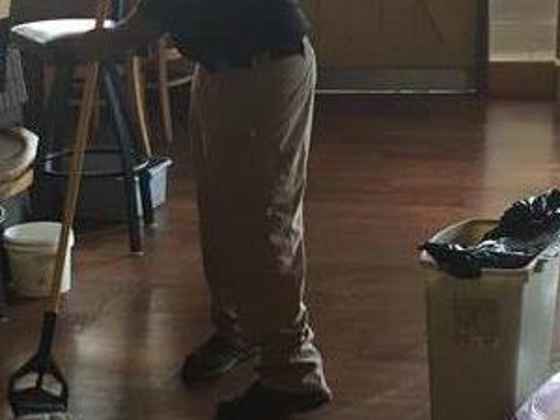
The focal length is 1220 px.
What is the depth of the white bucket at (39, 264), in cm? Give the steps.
Edges: (38, 221), (38, 299)
Real size ≈ 23.1 cm
Size in the image = 299 − 221 = 78 px
Distance = focal length × real size / size in the image = 1220 × 23.1 / 78 = 361.3 cm
